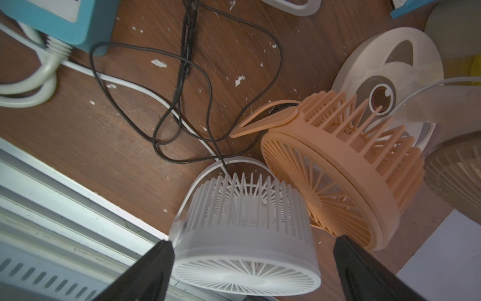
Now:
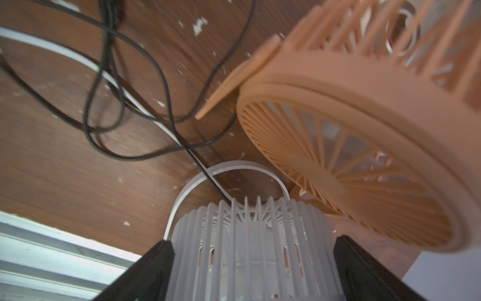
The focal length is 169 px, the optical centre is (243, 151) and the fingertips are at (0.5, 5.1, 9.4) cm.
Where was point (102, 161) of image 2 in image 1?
[159, 163]
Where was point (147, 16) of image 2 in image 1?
[206, 72]
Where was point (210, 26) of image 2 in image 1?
[246, 81]
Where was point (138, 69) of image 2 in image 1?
[194, 105]
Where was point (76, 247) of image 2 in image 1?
[125, 222]
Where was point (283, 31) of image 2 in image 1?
[296, 87]
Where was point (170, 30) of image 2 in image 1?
[219, 82]
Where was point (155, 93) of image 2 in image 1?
[202, 121]
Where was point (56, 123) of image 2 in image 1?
[136, 135]
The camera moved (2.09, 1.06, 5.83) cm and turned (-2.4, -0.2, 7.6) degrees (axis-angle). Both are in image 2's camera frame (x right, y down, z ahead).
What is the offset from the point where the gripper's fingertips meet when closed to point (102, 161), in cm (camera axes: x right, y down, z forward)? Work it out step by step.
Same point in image 1: (159, 163)
Lens distortion: small
With the camera's turn undone = (159, 163) rotated by (2.4, 0.2, -7.6) degrees = (162, 167)
Disparity in x = 162 − 102 = 60 px
Pixels from centre = 162 − 243 = -81 px
Depth = (focal length × move right − pixels from centre × move ahead) ÷ disparity = (169 × 2.09 − (-81) × 5.83) ÷ 60 = (353.21 − (-472.23)) ÷ 60 = 825.44 ÷ 60 = 13.8 cm
Right of the camera = (x − centre x) × depth ÷ focal length = (102 − 243) × 13.8 ÷ 169 = -11.5 cm
Down from the camera = (y − centre y) × depth ÷ focal length = (161 − 151) × 13.8 ÷ 169 = 0.8 cm
From the fingertips = (right, down, depth) − fingertips = (-11.5, 0.8, 13.8) − (0.5, 5.1, 9.4) = (-12.0, -4.3, 4.4) cm
Is that point where the fingertips would close? no
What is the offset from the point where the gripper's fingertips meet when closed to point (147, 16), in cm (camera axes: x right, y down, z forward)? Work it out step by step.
Same point in image 1: (206, 72)
Lens distortion: small
With the camera's turn undone = (206, 72) rotated by (2.4, 0.2, -7.6) degrees = (195, 69)
Disparity in y = 69 − 16 = 53 px
Pixels from centre = 69 − 151 = -82 px
Depth = (focal length × move down − pixels from centre × move ahead) ÷ disparity = (169 × 1.06 − (-82) × 5.83) ÷ 53 = (179.14 − (-478.06)) ÷ 53 = 657.2 ÷ 53 = 12.4 cm
Right of the camera ≈ -7.1 cm
Down from the camera ≈ -9.2 cm
From the fingertips = (right, down, depth) − fingertips = (-7.1, -9.2, 12.4) − (0.5, 5.1, 9.4) = (-7.6, -14.3, 3.0) cm
Is that point where the fingertips would close? no
